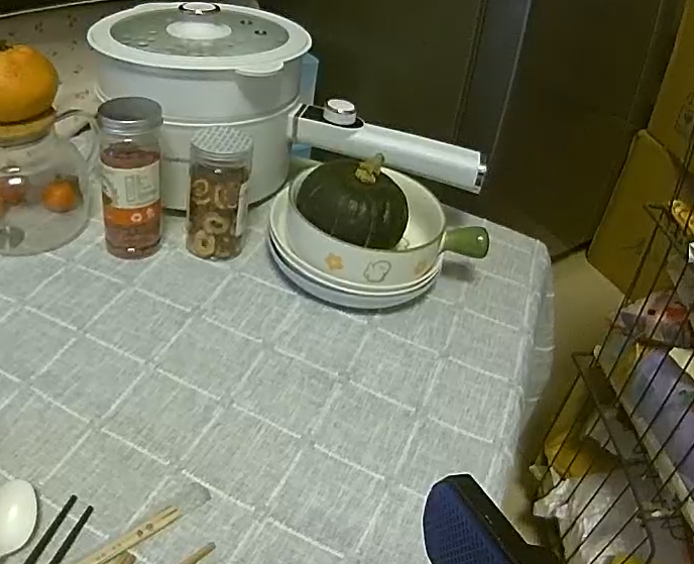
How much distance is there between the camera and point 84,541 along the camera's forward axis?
346 mm

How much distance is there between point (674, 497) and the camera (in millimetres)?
487

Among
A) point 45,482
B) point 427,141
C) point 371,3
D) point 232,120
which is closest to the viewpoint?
point 45,482

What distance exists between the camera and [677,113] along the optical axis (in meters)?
0.98

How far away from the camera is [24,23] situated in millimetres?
654

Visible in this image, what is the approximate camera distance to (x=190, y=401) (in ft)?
1.50

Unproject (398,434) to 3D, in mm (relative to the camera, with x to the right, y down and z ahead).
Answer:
(43, 116, 473)

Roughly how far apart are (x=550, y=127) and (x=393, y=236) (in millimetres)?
450

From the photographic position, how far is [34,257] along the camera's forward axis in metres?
0.55

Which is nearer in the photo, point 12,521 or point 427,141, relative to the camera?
point 12,521

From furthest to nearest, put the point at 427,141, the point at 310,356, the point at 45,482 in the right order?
the point at 427,141
the point at 310,356
the point at 45,482

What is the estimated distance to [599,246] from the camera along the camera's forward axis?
1205 millimetres

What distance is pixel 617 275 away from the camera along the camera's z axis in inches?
46.42

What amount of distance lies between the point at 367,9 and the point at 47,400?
0.73m

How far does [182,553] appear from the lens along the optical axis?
1.177 feet

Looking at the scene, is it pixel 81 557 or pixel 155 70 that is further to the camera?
pixel 155 70

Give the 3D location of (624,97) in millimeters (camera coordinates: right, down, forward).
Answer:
(501, -311, 976)

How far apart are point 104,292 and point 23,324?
8.0 centimetres

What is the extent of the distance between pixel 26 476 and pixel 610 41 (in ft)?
3.08

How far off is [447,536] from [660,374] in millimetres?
508

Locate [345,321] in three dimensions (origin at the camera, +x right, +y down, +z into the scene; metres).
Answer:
(-0.001, 0.035, 0.560)

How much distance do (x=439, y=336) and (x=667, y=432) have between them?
239 millimetres

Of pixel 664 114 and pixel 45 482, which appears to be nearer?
pixel 45 482
